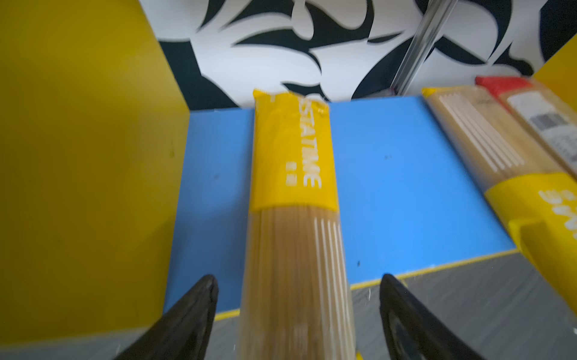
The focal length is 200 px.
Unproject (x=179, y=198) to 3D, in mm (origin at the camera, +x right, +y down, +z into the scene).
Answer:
(-105, 22, 181)

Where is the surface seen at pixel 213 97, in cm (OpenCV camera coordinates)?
(-14.1, -11.9, 34.3)

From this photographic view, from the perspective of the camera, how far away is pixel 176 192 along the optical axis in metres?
0.179

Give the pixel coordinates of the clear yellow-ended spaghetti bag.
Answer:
(294, 187)

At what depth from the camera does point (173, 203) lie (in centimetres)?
17.1

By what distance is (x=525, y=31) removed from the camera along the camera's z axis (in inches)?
13.33

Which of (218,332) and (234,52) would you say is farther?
(234,52)

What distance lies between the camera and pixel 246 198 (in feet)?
0.611

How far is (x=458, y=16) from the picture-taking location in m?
0.413

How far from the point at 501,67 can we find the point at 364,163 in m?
0.395

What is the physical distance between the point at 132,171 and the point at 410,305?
15.8 centimetres

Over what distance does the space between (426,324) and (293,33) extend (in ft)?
1.234

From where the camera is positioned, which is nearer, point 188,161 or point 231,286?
point 231,286

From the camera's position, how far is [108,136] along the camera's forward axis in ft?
0.358

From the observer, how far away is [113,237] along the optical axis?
0.340 feet

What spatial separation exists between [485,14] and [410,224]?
0.449m

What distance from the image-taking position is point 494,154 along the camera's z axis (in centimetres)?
20.1
